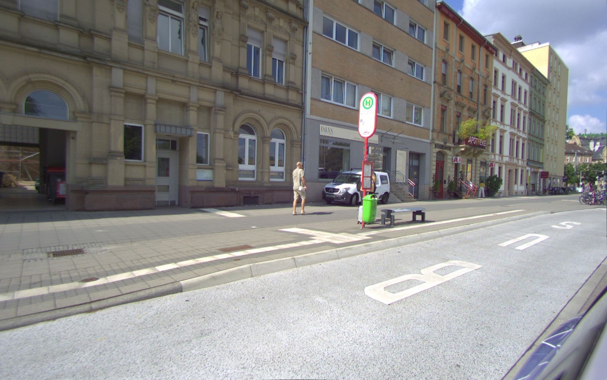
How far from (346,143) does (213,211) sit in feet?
33.4

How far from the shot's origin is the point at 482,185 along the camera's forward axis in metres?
30.8

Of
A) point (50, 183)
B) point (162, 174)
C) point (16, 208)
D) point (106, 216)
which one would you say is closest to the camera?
point (106, 216)

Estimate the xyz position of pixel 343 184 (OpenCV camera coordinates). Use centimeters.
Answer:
(220, -11, 1557)

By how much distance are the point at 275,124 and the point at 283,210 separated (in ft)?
16.3

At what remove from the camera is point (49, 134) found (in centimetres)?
1443

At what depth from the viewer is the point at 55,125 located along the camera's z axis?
32.1ft

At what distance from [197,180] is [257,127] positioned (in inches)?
160

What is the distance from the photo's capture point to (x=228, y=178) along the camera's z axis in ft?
44.0

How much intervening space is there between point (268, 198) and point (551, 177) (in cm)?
5605

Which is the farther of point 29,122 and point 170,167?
point 170,167

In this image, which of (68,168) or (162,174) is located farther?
(162,174)

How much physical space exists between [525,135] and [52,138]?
162ft

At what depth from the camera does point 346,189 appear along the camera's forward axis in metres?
15.4

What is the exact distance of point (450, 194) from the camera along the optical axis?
2738 centimetres

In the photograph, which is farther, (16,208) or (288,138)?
(288,138)

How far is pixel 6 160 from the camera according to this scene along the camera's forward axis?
105ft

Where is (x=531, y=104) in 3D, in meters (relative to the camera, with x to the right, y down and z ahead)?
(31.54, -10.73, 42.63)

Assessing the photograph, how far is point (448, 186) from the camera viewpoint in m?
27.1

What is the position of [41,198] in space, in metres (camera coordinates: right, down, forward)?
(-12.17, 0.52, 14.81)

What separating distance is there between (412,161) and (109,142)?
20725 mm

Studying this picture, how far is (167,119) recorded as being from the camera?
12.1 m

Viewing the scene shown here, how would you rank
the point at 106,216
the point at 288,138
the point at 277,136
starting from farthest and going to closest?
the point at 277,136
the point at 288,138
the point at 106,216
